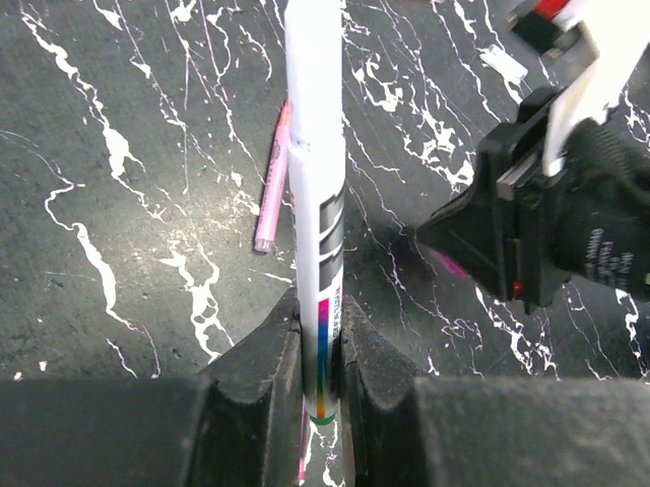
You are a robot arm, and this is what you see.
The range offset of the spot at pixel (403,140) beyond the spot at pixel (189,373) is 3.3 inches.
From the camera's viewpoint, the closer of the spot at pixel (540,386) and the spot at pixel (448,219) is the spot at pixel (540,386).
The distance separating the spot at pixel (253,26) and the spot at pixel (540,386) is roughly 12.1 inches.
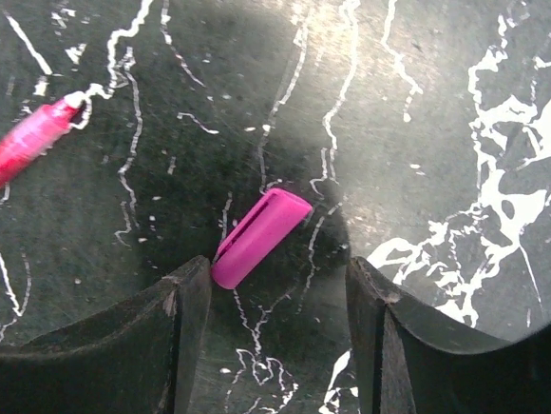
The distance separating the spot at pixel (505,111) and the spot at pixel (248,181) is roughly 3.7 inches.
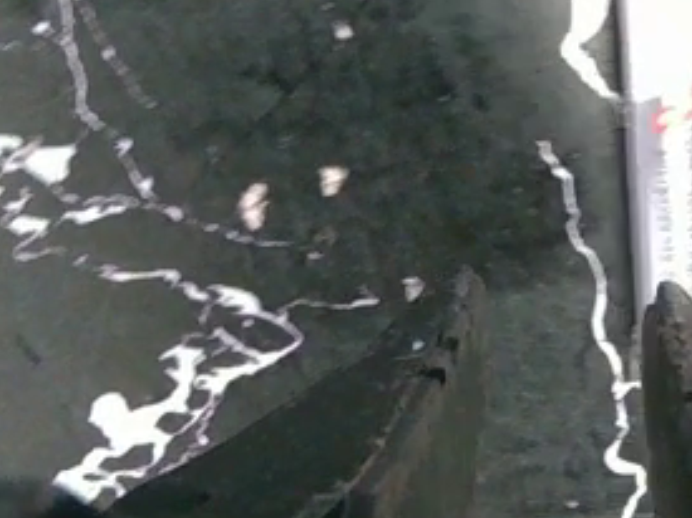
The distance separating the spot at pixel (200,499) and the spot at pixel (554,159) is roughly 3.7 inches.
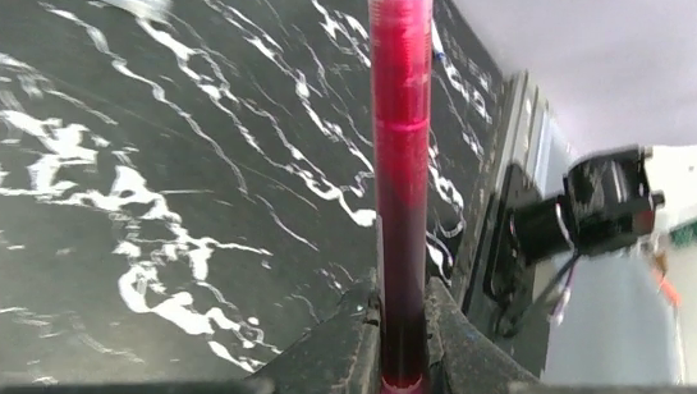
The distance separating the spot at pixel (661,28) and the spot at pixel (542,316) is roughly 15.5 inches.
